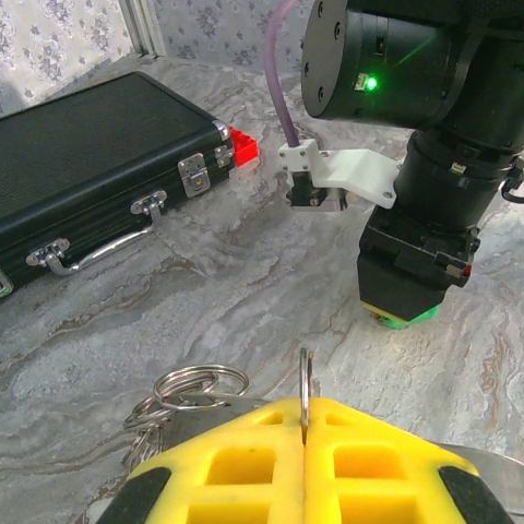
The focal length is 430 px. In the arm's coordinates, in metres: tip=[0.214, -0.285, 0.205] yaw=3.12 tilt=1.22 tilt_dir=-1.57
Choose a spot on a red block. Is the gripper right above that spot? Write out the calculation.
Red block: pixel (243, 147)
Where the gripper would land: below the picture
Offset right in the picture ~ -0.072 m
Offset up in the picture ~ 0.386 m
Picture right, in the arm's axes = (cos(yaw), sin(yaw)) = (cos(3.12), sin(3.12)) = (-1.000, 0.022)
Picture up, in the arm's axes = (-sin(yaw), cos(yaw)) = (-0.022, -1.000)
Move = offset right * picture right + offset up * picture up = -0.072 * (-1.000, 0.022) + 0.386 * (-0.022, -1.000) = (0.064, -0.388) m
Goal = tip + move = (0.214, -0.285) + (0.064, -0.388) = (0.278, -0.673) m
Distance to move = sqrt(0.064**2 + (-0.388)**2) = 0.393 m
Lined up (within 0.02 m)? 0.393 >= 0.02, so no
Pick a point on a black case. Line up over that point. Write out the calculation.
Black case: pixel (60, 164)
Where the gripper would land: below the picture
Offset right in the picture ~ -0.223 m
Offset up in the picture ~ 0.290 m
Picture right, in the arm's axes = (cos(yaw), sin(yaw)) = (cos(3.12), sin(3.12)) = (-1.000, 0.022)
Picture up, in the arm's axes = (-sin(yaw), cos(yaw)) = (-0.022, -1.000)
Move = offset right * picture right + offset up * picture up = -0.223 * (-1.000, 0.022) + 0.290 * (-0.022, -1.000) = (0.217, -0.295) m
Goal = tip + move = (0.214, -0.285) + (0.217, -0.295) = (0.431, -0.580) m
Distance to move = sqrt(0.217**2 + (-0.295)**2) = 0.366 m
Lined up before the move (within 0.02 m)? 0.366 >= 0.02, so no
